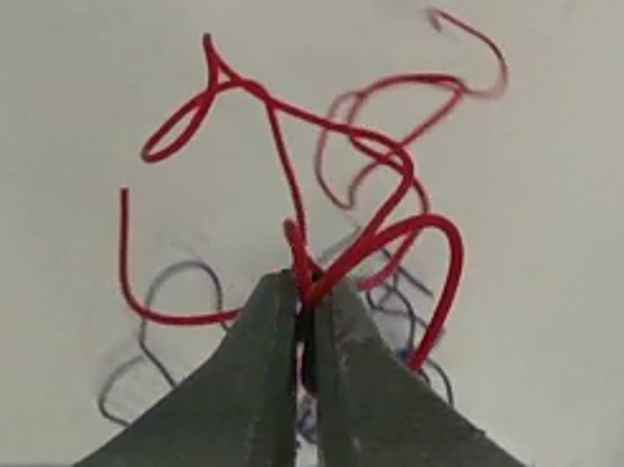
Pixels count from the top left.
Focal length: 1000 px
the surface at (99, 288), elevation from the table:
0.0cm
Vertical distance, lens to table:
38.8cm
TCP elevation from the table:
23.8cm
